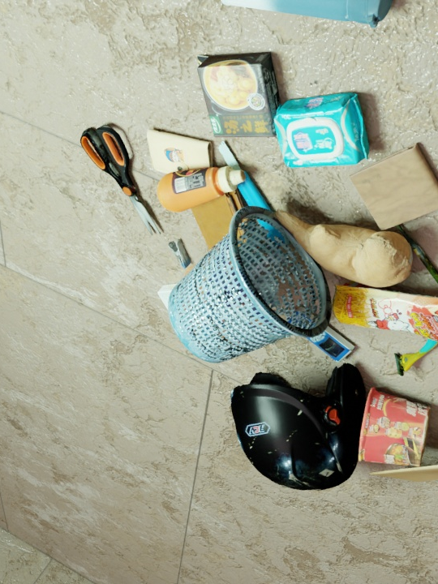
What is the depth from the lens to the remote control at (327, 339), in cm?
133.9
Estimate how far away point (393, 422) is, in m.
1.28
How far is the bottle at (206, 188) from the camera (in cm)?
119.8
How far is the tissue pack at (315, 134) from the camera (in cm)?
105.5
